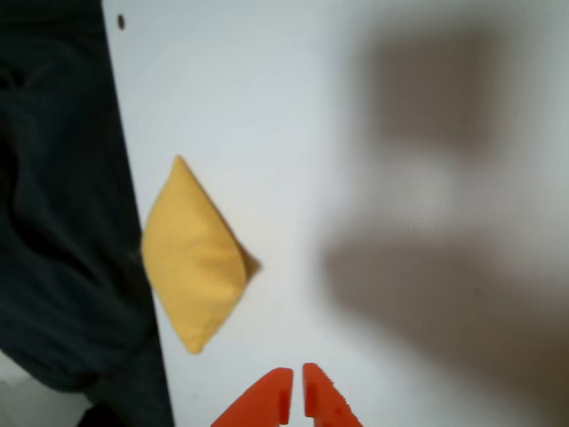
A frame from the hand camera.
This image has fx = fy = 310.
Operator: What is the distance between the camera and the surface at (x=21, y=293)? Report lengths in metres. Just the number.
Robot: 0.442
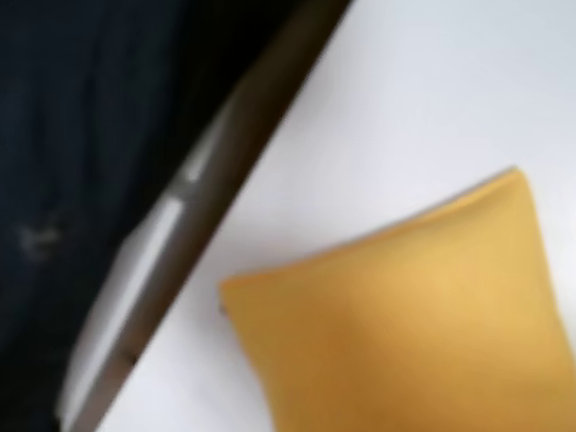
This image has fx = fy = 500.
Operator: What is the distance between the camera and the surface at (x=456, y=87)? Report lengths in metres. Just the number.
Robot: 0.166
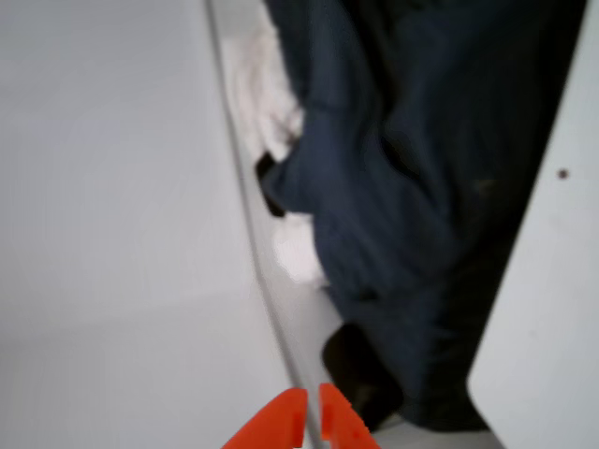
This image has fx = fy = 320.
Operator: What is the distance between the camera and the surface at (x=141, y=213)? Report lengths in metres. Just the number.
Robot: 1.150
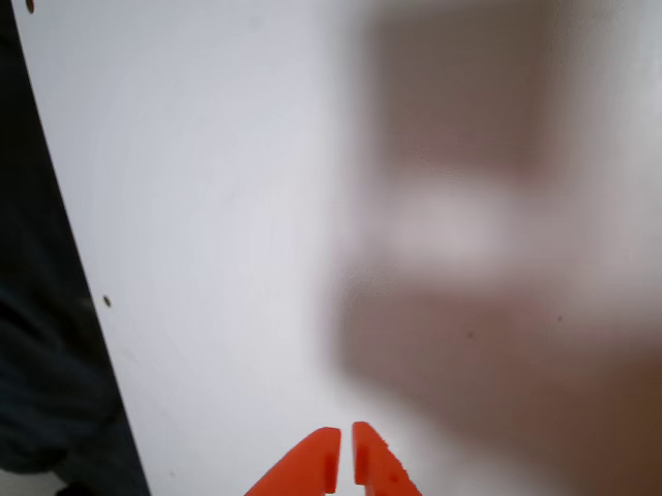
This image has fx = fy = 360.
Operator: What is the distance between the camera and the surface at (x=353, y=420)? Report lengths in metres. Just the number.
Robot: 0.139
